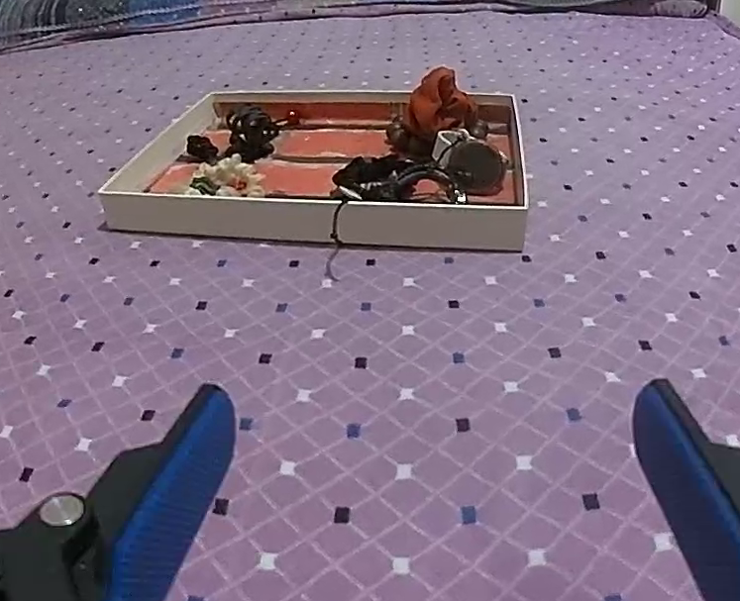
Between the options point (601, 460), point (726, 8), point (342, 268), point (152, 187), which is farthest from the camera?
point (726, 8)

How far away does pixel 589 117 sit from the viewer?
60.4cm

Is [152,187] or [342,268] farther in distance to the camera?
[152,187]

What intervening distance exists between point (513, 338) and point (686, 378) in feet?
0.326

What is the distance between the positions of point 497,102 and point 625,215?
206mm

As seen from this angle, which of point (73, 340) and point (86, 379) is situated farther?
point (73, 340)

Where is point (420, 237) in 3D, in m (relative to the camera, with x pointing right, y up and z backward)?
(0.035, 0.043, -0.417)

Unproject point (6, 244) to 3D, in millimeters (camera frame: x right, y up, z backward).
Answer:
(-309, 37, -450)

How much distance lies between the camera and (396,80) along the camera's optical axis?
72.0cm

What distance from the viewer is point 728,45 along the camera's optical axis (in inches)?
35.25

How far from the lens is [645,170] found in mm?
498

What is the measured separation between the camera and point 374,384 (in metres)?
0.316

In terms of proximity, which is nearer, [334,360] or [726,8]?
[334,360]

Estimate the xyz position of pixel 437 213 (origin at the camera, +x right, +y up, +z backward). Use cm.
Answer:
(4.5, 5.8, -40.5)

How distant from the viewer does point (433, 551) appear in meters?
0.229

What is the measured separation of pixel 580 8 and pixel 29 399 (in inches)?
47.02

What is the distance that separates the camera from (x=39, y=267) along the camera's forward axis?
16.50 inches

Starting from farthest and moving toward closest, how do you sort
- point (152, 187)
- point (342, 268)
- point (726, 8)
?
point (726, 8)
point (152, 187)
point (342, 268)

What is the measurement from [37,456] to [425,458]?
0.194 m

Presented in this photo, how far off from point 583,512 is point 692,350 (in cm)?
13.3

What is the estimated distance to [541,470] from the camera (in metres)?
0.255

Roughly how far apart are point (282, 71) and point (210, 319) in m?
0.519

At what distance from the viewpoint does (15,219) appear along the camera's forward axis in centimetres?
48.3
